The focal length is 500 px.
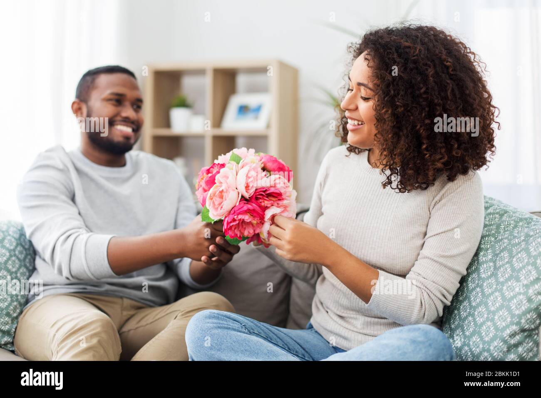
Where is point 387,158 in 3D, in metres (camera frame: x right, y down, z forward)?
(0.33, -0.11, 1.42)

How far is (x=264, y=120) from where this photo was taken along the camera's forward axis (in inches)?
130

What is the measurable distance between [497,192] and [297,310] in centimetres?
158

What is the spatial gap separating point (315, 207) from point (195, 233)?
397 millimetres

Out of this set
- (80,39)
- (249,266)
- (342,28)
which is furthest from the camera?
(342,28)

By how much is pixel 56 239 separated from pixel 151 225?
0.37 meters

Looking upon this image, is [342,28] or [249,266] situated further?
[342,28]

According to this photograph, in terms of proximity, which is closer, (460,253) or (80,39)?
(460,253)

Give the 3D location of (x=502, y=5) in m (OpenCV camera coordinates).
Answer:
(1.32, -1.10, 2.84)

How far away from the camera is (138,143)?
137 inches

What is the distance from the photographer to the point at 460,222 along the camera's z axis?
1.29m

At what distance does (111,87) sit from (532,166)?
2.25 metres

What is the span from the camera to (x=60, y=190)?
5.52 feet

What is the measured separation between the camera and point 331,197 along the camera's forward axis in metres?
1.53

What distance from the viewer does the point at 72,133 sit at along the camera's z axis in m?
2.68

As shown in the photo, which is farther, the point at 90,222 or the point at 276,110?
the point at 276,110

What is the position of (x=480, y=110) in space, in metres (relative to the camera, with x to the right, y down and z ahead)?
(0.57, -0.24, 1.35)

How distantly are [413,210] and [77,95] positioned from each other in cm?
137

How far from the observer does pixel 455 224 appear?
1288 millimetres

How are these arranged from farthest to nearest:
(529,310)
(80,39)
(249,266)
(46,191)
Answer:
(80,39) → (249,266) → (46,191) → (529,310)

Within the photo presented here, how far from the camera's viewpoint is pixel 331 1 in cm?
344

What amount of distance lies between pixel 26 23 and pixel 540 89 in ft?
8.77

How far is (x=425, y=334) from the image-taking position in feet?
3.68
